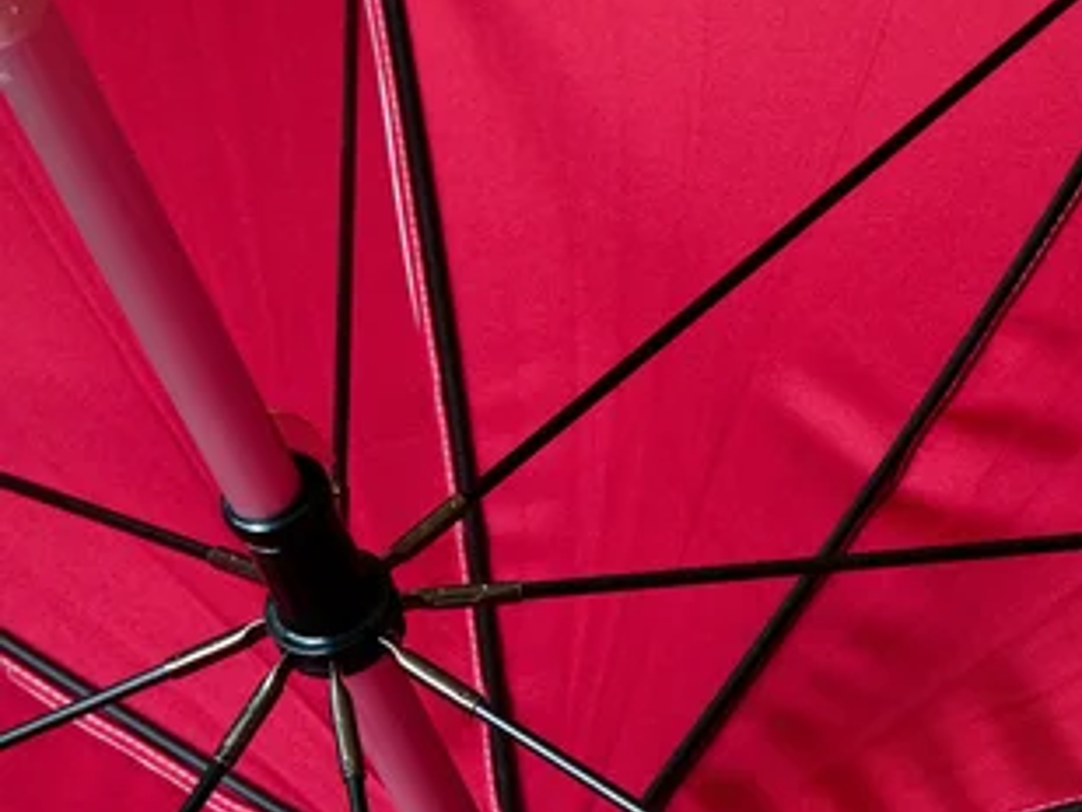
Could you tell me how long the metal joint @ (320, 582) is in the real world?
4.6 cm
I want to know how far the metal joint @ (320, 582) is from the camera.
82.7 cm
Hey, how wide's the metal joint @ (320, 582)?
2.5 cm
